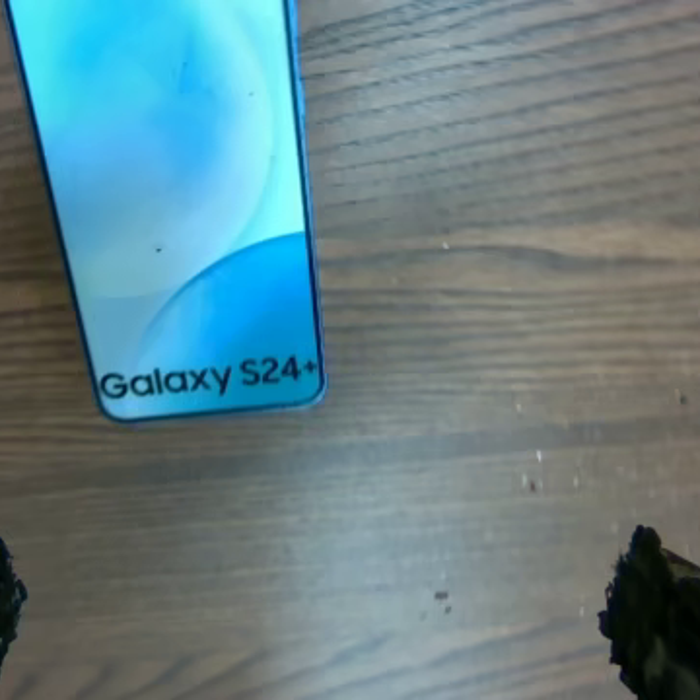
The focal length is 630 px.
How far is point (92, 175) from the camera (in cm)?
17.9
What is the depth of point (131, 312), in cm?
19.4
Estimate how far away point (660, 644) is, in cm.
8.7
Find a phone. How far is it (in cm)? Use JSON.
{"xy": [162, 84], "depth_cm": 17.2}
